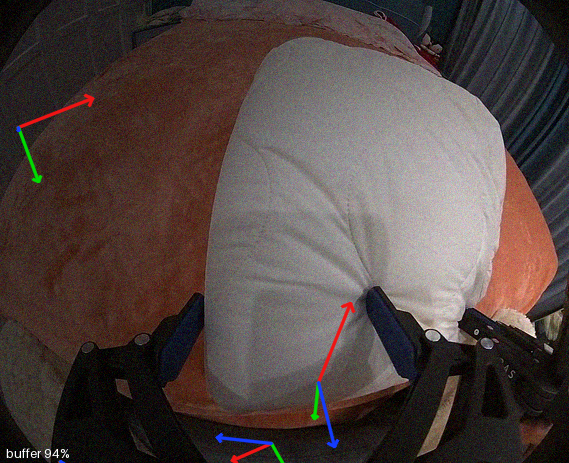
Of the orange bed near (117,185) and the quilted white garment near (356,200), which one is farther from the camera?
orange bed
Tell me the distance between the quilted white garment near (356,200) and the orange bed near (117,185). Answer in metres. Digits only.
0.236
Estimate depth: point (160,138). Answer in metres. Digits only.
0.231
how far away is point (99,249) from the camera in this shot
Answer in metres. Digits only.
0.153
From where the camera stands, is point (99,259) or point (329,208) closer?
point (329,208)
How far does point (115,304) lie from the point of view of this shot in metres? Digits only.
0.142
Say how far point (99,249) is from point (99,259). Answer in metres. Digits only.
0.010
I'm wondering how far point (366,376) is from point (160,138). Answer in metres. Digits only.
0.318
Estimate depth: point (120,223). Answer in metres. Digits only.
0.169
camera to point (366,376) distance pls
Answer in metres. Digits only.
0.107
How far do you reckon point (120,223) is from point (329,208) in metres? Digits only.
0.189
